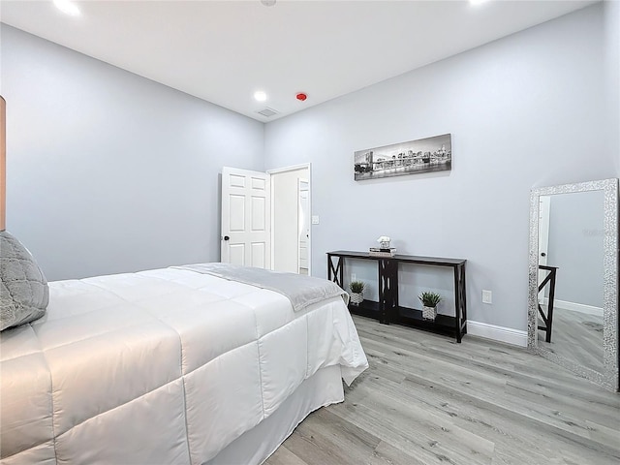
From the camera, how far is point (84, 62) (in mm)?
2832

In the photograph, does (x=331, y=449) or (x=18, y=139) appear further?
(x=18, y=139)

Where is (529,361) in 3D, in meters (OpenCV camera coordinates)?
(1.77, 1.04, 2.25)

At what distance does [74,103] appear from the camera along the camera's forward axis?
9.09 ft

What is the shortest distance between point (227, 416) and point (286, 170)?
12.4 feet

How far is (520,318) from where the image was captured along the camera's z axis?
8.34 ft

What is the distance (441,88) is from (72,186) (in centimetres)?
392

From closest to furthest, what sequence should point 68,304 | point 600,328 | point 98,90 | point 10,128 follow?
point 68,304
point 600,328
point 10,128
point 98,90

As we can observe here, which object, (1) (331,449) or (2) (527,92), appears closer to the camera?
(1) (331,449)

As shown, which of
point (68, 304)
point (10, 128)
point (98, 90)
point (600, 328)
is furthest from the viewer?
point (98, 90)

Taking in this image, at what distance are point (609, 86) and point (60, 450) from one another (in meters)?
3.50

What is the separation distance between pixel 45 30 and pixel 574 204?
4757 mm

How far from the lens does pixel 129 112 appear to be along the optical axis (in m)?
3.15

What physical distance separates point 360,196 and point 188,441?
3109 mm

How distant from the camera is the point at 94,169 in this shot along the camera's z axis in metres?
2.90

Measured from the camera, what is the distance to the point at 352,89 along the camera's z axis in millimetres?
3590

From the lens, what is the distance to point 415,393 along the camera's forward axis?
1.81 meters

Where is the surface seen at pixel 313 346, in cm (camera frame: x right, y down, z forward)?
(2, 62, 152)

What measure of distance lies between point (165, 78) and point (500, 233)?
4.02 m

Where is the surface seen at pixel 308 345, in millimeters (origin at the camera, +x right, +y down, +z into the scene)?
(-8, 601, 1482)

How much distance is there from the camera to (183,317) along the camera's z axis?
1.09 m

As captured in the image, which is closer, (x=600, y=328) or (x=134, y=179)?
(x=600, y=328)

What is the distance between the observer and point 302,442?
1.40 metres
